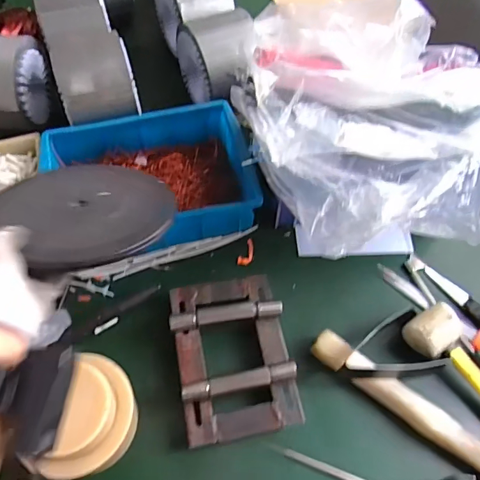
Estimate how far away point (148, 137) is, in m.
0.62
